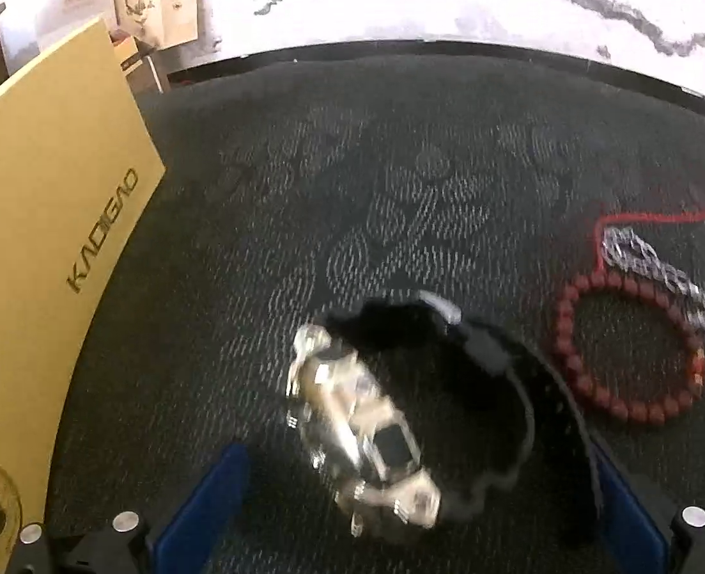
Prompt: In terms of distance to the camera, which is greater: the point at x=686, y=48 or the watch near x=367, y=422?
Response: Probably the point at x=686, y=48.

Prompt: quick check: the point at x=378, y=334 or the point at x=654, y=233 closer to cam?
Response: The point at x=378, y=334 sits closer.

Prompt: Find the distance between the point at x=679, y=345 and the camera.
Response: Looks like 11.1 cm.

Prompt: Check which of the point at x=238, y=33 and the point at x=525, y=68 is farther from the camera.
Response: Farther: the point at x=238, y=33

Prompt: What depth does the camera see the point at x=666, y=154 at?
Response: Approximately 18.5 cm.

